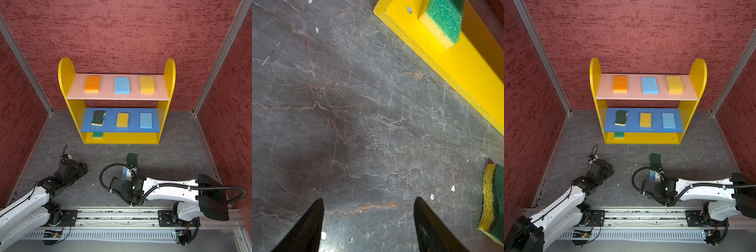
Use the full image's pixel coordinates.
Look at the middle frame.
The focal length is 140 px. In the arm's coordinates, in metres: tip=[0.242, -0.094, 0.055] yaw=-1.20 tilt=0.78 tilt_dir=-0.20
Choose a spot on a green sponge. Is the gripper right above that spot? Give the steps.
Green sponge: at (443, 19)
Where the gripper would land: (343, 189)
Error right in the image ≈ 0.131 m
Error up in the image ≈ 0.207 m
Image right, in the arm's axes = (cos(yaw), sin(yaw)) = (cos(-1.20), sin(-1.20)) = (0.362, -0.932)
Image up, in the arm's axes = (-sin(yaw), cos(yaw)) = (0.932, 0.362)
Move = error right * image right + error up * image up = 0.131 * (0.362, -0.932) + 0.207 * (0.932, 0.362) = (0.240, -0.047) m
New position = tip + move = (0.242, -0.094) + (0.240, -0.047) = (0.482, -0.141) m
Distance to move = sqrt(0.240^2 + (-0.047)^2) = 0.245 m
Lined up (within 0.02 m)? 0.245 >= 0.02, so no
